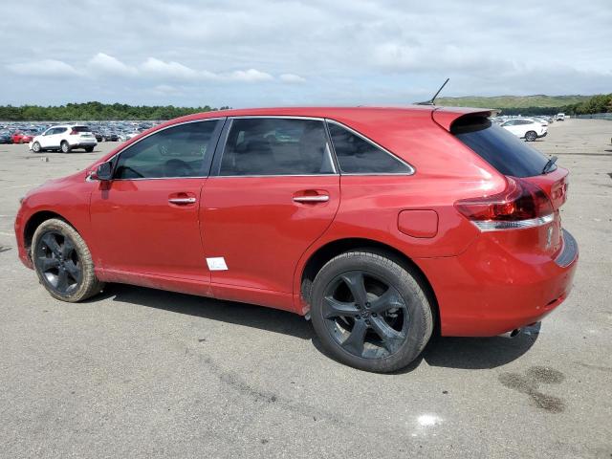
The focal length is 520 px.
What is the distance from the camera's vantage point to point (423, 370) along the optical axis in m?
3.33

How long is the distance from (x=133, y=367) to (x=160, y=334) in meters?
0.56

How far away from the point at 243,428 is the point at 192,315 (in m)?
1.76

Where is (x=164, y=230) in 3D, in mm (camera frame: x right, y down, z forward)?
(-1056, 11, 3908)

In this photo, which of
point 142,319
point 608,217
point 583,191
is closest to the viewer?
point 142,319

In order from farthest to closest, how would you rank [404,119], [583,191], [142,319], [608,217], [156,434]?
[583,191] → [608,217] → [142,319] → [404,119] → [156,434]

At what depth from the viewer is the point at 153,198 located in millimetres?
3930

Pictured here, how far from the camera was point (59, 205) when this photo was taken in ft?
14.8

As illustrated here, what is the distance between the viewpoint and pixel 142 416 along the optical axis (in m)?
2.86

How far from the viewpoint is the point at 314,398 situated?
302 centimetres

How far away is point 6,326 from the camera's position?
4152 mm

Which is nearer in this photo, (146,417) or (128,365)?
(146,417)

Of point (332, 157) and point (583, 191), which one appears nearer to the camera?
point (332, 157)

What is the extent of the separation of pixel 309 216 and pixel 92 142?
31.5 metres

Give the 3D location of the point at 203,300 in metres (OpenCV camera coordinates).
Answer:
(-0.92, 0.64, 4.69)

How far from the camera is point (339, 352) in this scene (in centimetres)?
338

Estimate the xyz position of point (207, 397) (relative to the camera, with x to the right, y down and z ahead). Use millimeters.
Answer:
(-573, 980, 3051)

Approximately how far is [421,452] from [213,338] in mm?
1855

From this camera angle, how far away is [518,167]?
3.16m

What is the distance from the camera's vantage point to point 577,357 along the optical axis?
3475mm

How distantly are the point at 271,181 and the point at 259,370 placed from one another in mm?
1239

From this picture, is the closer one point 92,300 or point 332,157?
point 332,157

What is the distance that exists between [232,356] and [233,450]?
3.46 ft
